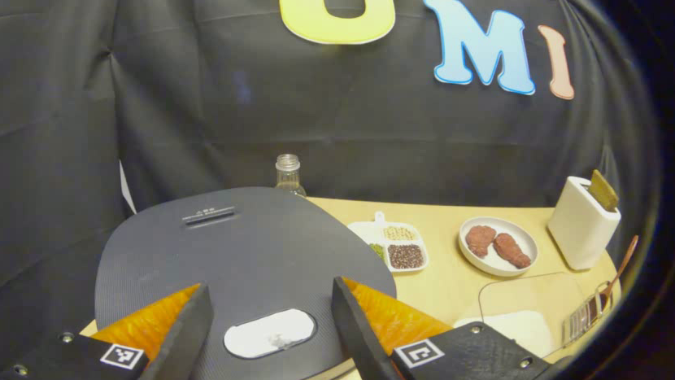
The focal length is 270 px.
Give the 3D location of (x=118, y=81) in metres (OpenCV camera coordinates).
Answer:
(-0.636, -0.373, 0.506)

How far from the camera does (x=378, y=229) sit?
602mm

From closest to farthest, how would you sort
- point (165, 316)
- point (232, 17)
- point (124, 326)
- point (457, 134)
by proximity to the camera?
point (124, 326) < point (165, 316) < point (232, 17) < point (457, 134)

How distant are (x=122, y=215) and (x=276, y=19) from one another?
0.80 m

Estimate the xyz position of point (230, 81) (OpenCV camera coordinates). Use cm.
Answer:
(-27.4, -33.3, 59.8)

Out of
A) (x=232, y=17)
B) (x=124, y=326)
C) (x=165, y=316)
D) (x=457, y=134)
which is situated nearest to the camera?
(x=124, y=326)

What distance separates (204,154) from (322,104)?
385mm

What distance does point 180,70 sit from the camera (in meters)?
0.55

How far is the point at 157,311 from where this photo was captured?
0.10m

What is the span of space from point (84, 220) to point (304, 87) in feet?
2.47

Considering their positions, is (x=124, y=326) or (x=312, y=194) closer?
(x=124, y=326)

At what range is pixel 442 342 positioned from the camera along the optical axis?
0.268 ft

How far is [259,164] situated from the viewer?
2.377 feet

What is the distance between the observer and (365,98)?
64.7cm

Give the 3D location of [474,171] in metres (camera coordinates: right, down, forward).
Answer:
(0.440, -0.056, 0.742)

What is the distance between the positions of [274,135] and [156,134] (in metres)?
0.36

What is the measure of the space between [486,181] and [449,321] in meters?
0.57

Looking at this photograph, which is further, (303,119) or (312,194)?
(312,194)

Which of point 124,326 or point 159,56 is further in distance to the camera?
point 159,56

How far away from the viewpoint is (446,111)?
0.66m

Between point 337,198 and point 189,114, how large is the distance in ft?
1.73

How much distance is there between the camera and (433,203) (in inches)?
31.82

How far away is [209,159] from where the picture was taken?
0.70m
